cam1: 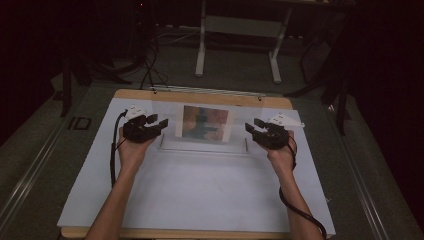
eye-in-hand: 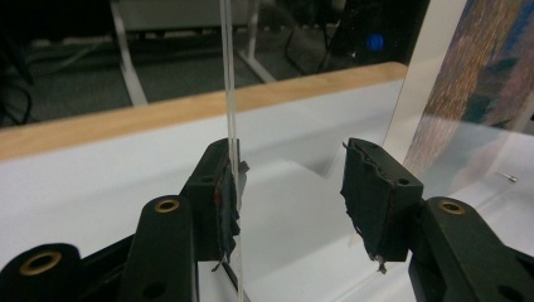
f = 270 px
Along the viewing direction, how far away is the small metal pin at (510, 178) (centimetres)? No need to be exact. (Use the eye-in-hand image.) 34
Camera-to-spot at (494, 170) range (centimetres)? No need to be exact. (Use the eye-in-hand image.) 35
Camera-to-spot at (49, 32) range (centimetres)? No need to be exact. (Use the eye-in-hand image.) 159
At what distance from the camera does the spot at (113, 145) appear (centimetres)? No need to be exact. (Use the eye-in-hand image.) 29
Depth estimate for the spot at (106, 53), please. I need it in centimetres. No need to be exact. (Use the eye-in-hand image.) 173
